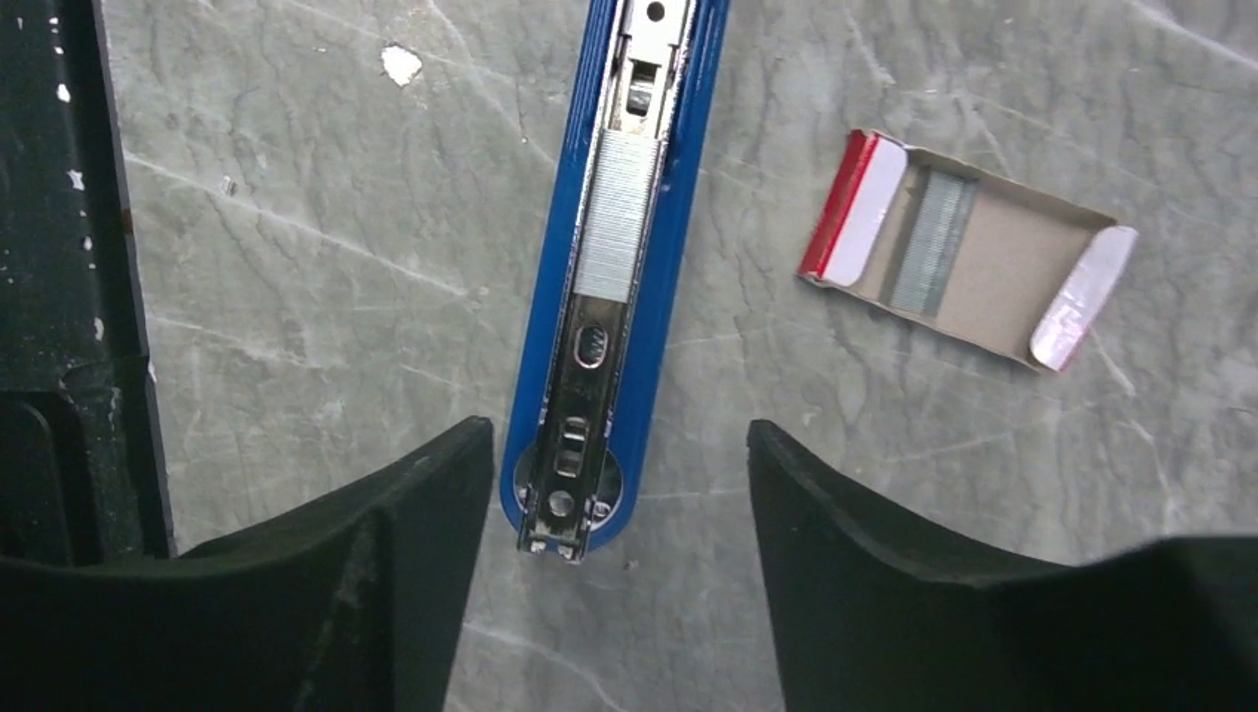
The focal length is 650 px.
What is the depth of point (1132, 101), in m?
0.159
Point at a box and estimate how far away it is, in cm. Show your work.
Position in the image: (1042, 251)
Edges: (828, 199), (1102, 304)
Apparent size = √((1102 − 828)² + (304 − 199)²) = 293 px
Physical size ≈ 7.2 cm
Distance = focal length × physical size / apparent size = 650 × 7.2 / 293 = 16.0 cm
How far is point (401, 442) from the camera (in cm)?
17.5
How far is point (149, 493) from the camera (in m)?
0.178
